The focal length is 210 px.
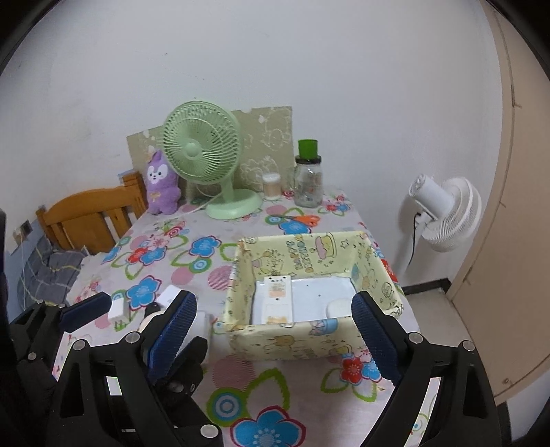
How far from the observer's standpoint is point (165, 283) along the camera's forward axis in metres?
0.377

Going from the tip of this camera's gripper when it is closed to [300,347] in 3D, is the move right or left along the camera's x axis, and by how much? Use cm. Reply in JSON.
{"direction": "right", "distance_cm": 2.8}

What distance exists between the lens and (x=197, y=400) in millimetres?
198

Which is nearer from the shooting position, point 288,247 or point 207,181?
point 288,247

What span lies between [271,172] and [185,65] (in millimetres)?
475

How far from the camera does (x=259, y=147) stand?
25.08 inches

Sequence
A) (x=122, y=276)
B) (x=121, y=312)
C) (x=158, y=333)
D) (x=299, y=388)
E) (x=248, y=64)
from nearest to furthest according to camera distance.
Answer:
(x=158, y=333) < (x=299, y=388) < (x=121, y=312) < (x=122, y=276) < (x=248, y=64)

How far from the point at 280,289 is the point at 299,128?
509 mm

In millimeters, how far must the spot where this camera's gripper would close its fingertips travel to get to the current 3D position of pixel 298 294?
216

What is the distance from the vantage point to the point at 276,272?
341 mm

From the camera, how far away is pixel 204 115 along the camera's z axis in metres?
0.385

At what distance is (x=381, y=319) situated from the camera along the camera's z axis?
81 mm

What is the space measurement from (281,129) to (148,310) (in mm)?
600

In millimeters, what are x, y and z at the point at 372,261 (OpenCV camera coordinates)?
(135, 35, 267)

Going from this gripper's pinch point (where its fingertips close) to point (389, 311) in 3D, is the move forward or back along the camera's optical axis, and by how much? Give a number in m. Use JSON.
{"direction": "forward", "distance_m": 0.060}

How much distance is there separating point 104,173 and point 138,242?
0.441 metres

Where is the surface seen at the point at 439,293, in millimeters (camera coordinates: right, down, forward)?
(1124, 389, 1070)

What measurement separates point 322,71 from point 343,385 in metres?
0.744

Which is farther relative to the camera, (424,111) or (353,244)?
(424,111)

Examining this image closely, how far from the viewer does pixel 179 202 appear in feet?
2.324

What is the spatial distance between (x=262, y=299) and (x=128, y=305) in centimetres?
27.0

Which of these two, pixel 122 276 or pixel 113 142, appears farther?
pixel 113 142

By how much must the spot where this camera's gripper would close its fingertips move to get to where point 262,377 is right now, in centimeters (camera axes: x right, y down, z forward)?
(-1.5, 14.6, 9.8)

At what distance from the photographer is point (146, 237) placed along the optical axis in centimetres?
52.7

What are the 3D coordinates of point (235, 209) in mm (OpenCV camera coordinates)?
(-103, -71, 575)

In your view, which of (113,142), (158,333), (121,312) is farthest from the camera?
(113,142)

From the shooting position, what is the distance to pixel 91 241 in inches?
30.83
